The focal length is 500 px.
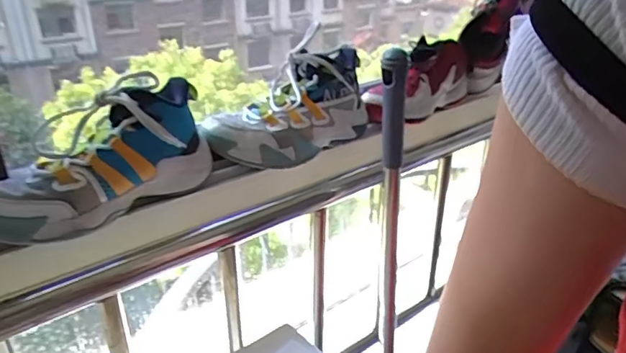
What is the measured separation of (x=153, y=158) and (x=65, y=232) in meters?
0.108

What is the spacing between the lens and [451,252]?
3.488ft

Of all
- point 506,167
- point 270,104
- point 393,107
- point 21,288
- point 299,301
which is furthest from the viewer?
point 299,301

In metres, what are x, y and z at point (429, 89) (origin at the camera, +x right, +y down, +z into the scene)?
(0.177, -0.131, 0.754)

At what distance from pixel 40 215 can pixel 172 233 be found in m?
0.156

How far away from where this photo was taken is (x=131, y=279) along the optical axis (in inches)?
18.60

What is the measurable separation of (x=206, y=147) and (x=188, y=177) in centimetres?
5.9

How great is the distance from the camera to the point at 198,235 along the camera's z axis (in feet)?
1.702

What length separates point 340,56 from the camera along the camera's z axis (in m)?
0.657

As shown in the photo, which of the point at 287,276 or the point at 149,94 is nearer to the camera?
the point at 149,94

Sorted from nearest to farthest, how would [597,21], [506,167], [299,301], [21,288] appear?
[597,21]
[506,167]
[21,288]
[299,301]

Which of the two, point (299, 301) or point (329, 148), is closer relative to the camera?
point (329, 148)

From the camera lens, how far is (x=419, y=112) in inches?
29.54

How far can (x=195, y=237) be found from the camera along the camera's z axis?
0.515 metres

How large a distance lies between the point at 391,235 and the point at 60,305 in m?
0.376

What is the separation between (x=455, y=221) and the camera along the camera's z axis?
1.094 metres

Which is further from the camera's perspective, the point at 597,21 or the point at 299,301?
the point at 299,301

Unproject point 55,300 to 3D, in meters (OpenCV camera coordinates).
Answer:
(-0.224, 0.107, 0.432)

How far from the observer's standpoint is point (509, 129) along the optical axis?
9.83 inches

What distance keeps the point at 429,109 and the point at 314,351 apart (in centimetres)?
42.4

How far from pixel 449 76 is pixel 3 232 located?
62.7cm

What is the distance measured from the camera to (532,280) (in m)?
0.244

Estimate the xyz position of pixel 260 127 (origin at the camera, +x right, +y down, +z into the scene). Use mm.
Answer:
(-63, -59, 598)
